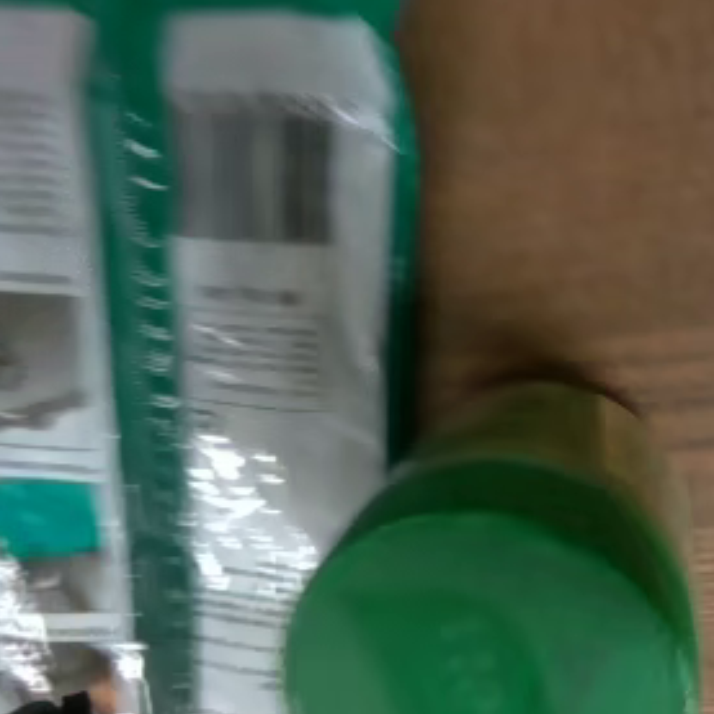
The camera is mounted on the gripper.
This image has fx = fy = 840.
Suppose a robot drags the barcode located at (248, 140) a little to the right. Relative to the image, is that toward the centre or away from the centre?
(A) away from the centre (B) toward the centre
(B) toward the centre
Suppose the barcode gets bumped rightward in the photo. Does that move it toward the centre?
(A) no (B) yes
(B) yes
